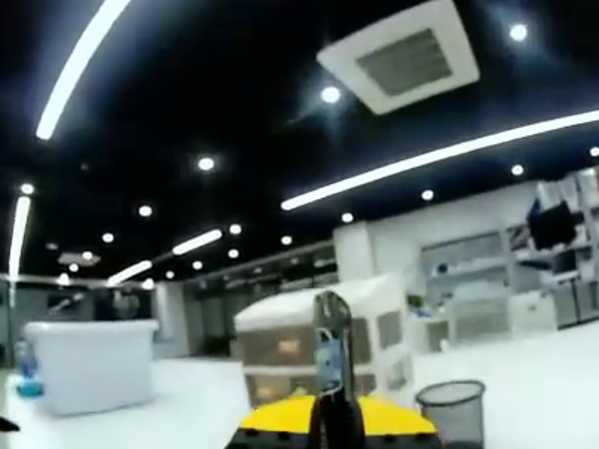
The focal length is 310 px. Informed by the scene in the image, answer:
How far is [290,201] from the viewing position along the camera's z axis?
4404 millimetres

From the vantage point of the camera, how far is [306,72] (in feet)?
7.513

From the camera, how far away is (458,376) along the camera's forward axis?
24.53 inches

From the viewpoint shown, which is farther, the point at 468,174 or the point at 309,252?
the point at 309,252

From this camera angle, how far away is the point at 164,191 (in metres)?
3.966

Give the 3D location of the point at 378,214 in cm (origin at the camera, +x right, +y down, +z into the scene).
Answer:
(144.4, -18.7, 567.9)

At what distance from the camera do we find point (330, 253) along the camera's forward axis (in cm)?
574.2

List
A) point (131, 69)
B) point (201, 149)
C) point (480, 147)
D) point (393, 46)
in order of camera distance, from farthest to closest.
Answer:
point (480, 147), point (201, 149), point (131, 69), point (393, 46)

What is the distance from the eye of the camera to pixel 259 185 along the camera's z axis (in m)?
4.129

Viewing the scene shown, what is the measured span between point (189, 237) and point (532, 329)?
5.385 m

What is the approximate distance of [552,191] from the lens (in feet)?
11.985

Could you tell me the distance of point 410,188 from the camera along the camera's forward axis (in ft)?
15.629

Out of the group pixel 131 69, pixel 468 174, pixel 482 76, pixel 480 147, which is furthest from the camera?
pixel 468 174

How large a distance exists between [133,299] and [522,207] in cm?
773.4

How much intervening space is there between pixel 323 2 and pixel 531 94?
224.4cm

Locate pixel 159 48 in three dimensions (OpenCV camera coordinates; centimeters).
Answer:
(-104.2, -127.7, 185.7)

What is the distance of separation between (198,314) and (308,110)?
4759mm

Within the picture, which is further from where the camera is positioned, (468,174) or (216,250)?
(216,250)

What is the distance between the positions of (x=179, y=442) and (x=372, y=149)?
135.60 inches

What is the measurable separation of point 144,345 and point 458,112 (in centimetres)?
321.4

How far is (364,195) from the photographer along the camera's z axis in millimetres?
4962

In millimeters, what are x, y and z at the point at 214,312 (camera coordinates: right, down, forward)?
(-1697, 1694, 5864)

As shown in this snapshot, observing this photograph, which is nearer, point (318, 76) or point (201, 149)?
point (318, 76)
